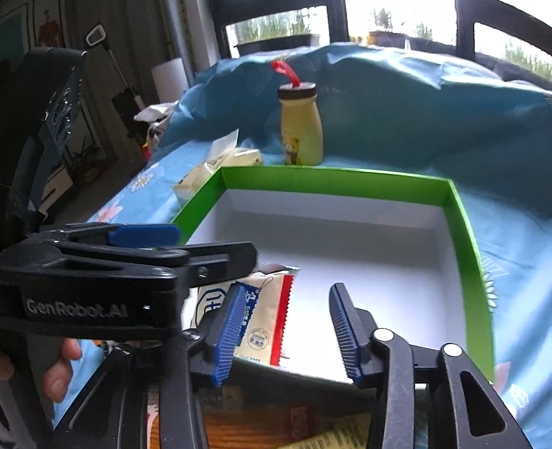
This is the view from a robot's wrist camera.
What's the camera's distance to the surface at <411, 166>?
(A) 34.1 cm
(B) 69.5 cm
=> (A) 34.1 cm
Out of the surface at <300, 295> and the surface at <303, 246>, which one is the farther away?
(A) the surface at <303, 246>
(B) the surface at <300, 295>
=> (A) the surface at <303, 246>
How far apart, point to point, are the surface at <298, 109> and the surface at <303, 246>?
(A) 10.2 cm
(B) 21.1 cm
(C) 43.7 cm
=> (B) 21.1 cm
